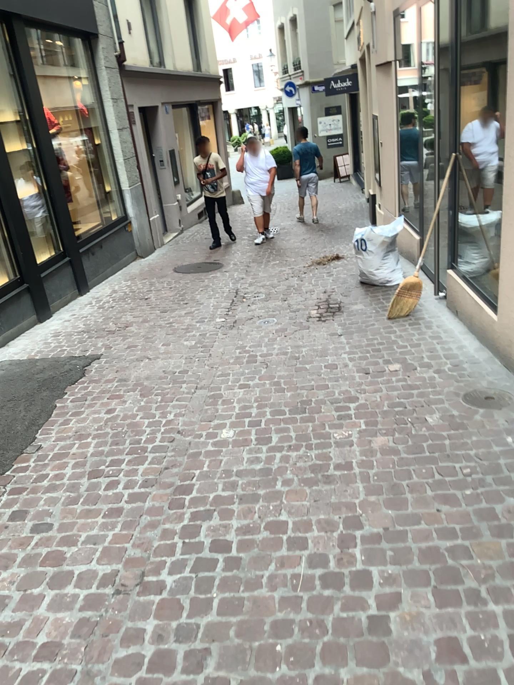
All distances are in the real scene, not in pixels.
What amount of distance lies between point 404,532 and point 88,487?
1576 millimetres

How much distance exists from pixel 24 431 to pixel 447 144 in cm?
371

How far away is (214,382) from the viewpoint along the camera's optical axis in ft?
13.1

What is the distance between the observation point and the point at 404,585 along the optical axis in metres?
2.02

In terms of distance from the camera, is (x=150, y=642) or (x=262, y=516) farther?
(x=262, y=516)

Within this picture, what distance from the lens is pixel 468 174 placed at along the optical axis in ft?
14.6

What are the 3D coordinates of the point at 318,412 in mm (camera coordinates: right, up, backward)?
(374, -459, -3383)

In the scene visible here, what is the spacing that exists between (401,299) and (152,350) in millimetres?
2137

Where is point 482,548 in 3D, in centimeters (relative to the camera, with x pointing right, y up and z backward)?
(85, -81, -214)

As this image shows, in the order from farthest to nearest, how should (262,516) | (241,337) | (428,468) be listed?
(241,337) > (428,468) > (262,516)

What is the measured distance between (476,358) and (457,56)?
87.2 inches

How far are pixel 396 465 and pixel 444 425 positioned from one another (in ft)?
1.57

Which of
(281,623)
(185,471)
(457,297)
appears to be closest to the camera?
(281,623)

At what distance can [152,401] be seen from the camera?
381cm

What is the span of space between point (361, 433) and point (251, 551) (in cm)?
104

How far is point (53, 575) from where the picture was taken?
90.7 inches

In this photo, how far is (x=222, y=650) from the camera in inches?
73.4

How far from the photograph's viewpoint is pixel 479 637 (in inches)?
69.7

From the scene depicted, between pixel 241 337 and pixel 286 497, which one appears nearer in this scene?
pixel 286 497

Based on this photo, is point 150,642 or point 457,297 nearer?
point 150,642

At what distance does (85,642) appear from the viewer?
1966 millimetres

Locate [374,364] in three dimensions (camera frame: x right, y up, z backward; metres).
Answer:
(0.83, -0.20, -3.97)

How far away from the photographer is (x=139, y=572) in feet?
7.41
